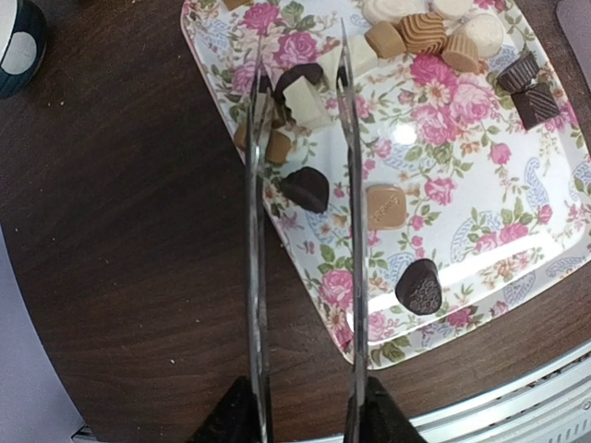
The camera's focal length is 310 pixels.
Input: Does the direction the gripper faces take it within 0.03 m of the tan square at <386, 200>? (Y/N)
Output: N
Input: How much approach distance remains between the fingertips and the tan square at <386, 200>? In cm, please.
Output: Ignoring sideways offset, the tan square at <386, 200> is ahead of the fingertips along the gripper's axis by 10.4 cm.
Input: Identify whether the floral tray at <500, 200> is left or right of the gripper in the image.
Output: The lateral correction needed for the floral tray at <500, 200> is to the right.
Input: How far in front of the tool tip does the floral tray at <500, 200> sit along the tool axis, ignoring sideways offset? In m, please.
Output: The gripper's remaining advance to be level with the floral tray at <500, 200> is 0.104 m.
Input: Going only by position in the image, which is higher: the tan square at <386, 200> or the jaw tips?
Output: The tan square at <386, 200> is higher in the image.
